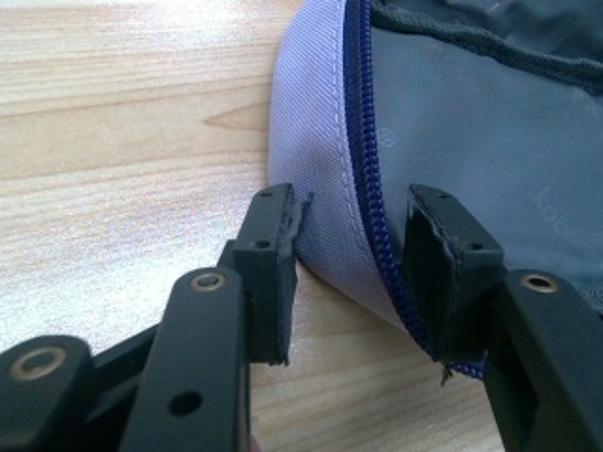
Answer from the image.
camera-to-blue zipper near (x=368, y=159) distance (millimetres) ... 76
measured distance the spot at pixel (x=326, y=345) to the spot at pixel (x=108, y=78) (millimetres) ... 95
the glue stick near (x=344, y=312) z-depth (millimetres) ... no glue stick in this image
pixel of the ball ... can't see any ball
